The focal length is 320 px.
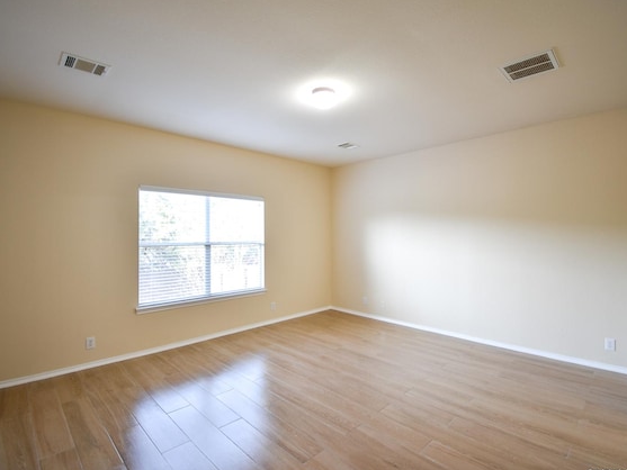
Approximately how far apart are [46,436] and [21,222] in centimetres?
203

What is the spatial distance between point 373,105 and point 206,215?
2.69m

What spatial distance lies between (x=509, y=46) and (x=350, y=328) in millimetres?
3974

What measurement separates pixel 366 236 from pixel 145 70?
13.3 feet

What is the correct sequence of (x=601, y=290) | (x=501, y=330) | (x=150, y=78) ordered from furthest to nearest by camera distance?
(x=501, y=330) > (x=601, y=290) > (x=150, y=78)

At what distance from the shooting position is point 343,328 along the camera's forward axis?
193 inches

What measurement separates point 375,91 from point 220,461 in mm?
3129

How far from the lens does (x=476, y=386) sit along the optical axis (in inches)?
117

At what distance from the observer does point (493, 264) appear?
4085 millimetres

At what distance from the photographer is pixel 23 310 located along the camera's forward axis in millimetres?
3196

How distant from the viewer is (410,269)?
497 cm

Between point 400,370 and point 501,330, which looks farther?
point 501,330

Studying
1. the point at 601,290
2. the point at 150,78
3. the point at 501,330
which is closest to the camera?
the point at 150,78

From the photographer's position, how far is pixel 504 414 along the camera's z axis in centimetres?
249

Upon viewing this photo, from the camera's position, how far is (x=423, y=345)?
409 centimetres

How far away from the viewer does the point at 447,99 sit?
3.03 meters

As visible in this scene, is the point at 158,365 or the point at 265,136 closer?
the point at 158,365

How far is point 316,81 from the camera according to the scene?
2.71 m

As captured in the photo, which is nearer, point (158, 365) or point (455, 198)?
point (158, 365)

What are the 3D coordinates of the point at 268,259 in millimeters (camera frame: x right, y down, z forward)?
(-732, 398, 5216)

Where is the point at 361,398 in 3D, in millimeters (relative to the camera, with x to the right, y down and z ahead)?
(436, 1459, 2792)

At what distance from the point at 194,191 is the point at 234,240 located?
36.3 inches

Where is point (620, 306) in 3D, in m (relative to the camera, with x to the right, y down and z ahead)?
(3.24, 0.75, 3.20)
